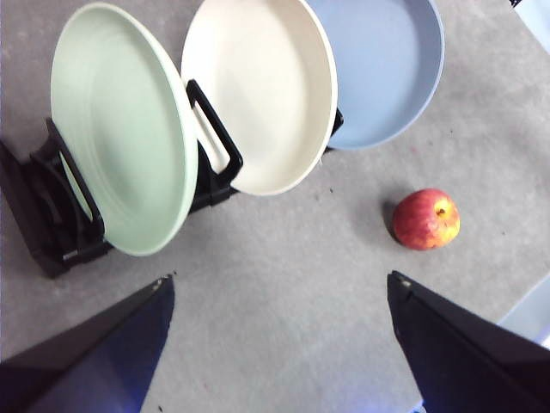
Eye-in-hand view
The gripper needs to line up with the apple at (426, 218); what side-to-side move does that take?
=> 6.6 inches to the right, more or less.
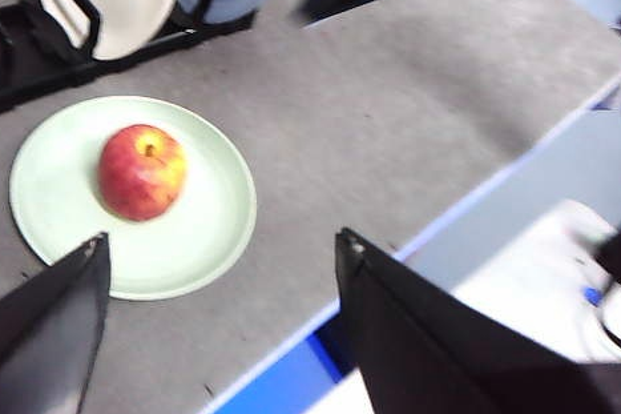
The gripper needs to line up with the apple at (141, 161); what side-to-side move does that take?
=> 2.5 inches to the left, more or less.
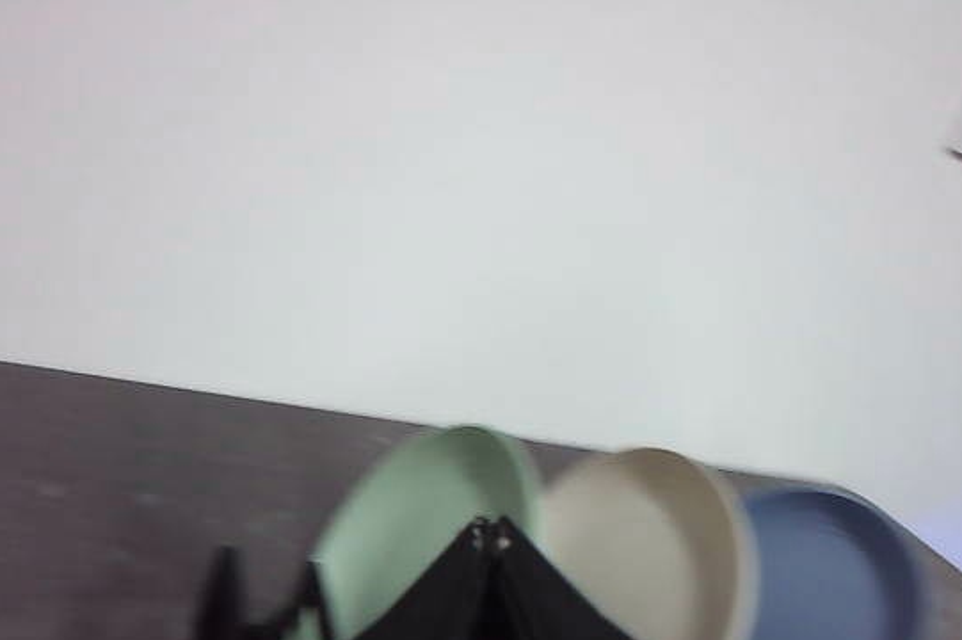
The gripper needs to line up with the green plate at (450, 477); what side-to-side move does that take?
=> 0.9 inches to the left, more or less.
